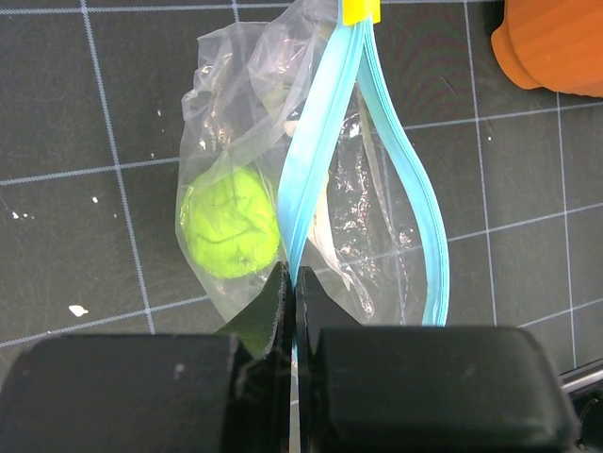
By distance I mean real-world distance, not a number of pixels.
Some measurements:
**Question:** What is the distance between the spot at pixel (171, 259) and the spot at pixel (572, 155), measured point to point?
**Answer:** 41.1 centimetres.

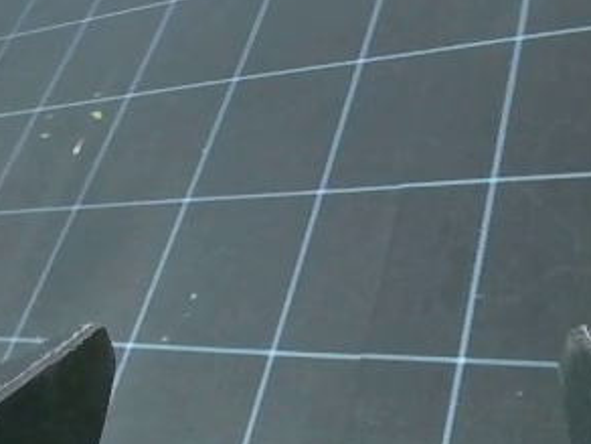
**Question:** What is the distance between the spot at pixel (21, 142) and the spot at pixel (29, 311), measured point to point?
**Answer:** 18.8 centimetres.

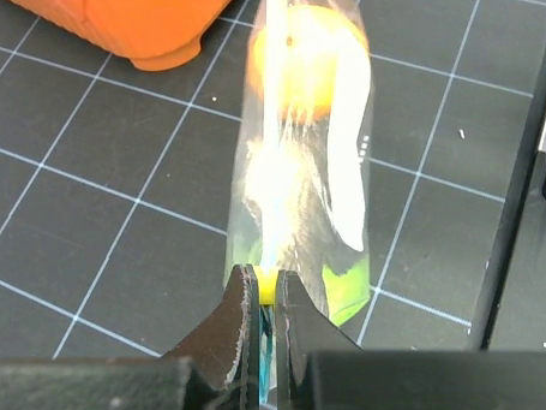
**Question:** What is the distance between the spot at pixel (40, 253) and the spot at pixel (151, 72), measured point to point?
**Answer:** 19.9 centimetres.

